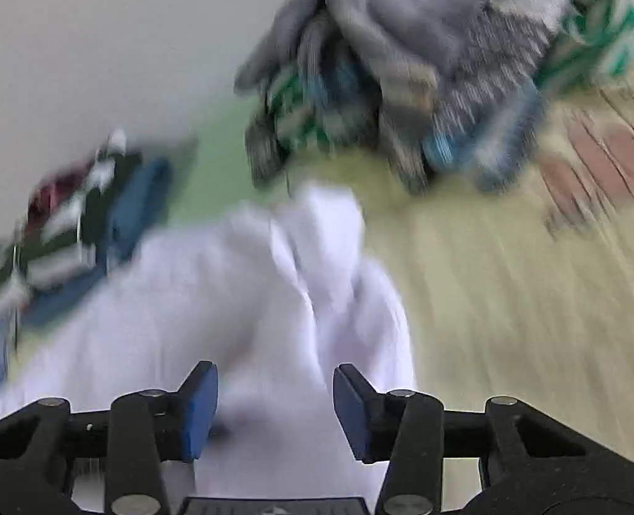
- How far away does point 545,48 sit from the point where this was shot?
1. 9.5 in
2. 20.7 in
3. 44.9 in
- 1.
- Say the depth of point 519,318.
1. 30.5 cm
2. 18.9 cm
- 2.
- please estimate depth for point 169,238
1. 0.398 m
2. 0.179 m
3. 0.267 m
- 1.
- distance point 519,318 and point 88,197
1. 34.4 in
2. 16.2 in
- 2.
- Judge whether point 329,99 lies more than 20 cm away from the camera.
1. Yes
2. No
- 1.
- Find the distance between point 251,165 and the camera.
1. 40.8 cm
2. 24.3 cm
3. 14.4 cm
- 1.
